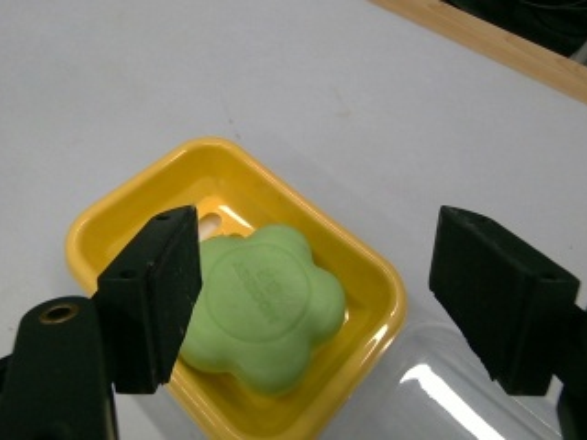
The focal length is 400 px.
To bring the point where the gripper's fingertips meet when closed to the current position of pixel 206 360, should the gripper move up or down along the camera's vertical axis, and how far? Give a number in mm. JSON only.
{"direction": "down", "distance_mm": 42}

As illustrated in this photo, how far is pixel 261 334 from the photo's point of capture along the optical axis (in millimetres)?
136

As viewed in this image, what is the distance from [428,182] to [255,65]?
145 mm

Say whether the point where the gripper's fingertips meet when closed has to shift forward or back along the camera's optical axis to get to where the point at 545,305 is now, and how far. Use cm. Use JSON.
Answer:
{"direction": "back", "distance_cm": 4.3}

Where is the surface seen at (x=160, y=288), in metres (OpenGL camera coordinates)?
(-0.025, -0.013, -0.073)

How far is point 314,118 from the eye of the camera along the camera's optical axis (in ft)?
0.841

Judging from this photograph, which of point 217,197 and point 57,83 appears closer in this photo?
point 217,197

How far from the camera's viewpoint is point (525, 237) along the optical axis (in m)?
0.217

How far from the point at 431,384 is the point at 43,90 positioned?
0.953 ft

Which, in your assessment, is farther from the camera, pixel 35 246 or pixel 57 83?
pixel 57 83

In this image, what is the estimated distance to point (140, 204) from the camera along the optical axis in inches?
7.30

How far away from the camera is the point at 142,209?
0.614 feet

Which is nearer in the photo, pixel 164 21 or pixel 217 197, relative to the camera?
pixel 217 197

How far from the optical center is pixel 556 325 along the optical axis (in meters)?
0.071

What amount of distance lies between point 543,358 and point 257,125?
20.9cm

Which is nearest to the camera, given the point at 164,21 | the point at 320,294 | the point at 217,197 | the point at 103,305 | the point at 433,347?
the point at 103,305

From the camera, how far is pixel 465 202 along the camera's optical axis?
22.7cm

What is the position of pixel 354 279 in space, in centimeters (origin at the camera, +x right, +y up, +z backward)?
(2.6, -2.6, -17.3)

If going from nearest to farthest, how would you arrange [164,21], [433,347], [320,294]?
[320,294]
[433,347]
[164,21]

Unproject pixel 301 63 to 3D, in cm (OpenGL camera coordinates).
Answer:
(0.6, 11.2, -28.5)

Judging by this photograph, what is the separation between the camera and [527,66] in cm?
32.3

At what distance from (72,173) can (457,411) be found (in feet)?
0.758

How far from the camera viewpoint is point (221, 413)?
0.132 metres

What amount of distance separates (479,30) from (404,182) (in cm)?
20.7

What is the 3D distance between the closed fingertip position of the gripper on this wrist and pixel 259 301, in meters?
0.041

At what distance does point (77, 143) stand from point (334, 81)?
171 mm

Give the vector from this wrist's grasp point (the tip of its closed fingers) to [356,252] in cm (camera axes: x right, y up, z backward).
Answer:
(2.1, -0.7, -5.4)
